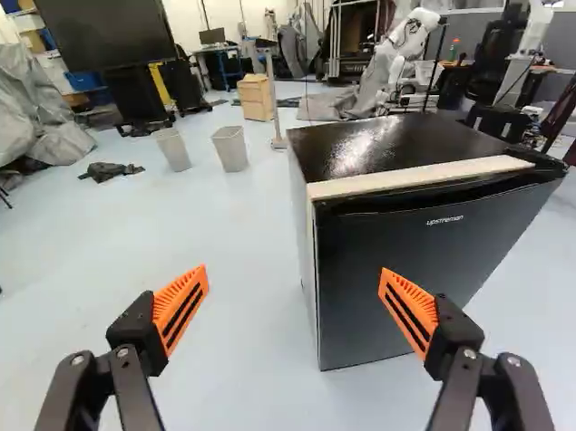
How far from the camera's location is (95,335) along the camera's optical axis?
1.04 metres

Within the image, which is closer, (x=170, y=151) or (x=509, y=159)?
(x=509, y=159)

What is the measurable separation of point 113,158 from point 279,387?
3594mm

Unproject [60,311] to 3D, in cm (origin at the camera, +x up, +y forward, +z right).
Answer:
(-53.1, 117.5, -124.9)

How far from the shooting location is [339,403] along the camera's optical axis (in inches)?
28.85

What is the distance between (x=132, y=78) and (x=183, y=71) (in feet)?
3.58

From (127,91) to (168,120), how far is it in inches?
26.04

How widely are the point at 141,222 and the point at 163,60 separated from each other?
263.0 cm

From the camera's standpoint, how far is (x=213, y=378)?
0.84 meters

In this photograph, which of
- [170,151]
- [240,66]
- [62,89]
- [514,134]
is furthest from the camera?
[240,66]

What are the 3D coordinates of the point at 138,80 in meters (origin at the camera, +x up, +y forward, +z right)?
(2.090, 3.470, -2.306)

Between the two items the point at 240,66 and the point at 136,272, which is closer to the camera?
the point at 136,272

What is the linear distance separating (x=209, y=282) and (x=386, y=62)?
9.132 feet

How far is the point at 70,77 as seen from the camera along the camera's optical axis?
157.53 inches

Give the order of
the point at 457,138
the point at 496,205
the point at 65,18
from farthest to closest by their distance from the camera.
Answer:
the point at 65,18, the point at 457,138, the point at 496,205

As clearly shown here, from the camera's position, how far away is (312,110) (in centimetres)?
369.3

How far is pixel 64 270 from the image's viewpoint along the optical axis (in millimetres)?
1429

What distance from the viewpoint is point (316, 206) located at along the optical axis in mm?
364

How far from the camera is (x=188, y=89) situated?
14.541ft

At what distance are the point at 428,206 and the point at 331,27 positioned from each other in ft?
19.37

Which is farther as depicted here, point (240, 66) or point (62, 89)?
point (240, 66)

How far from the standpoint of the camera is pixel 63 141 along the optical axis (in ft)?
10.37

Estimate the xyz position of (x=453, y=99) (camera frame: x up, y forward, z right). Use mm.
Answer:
(1254, 2279, 1788)
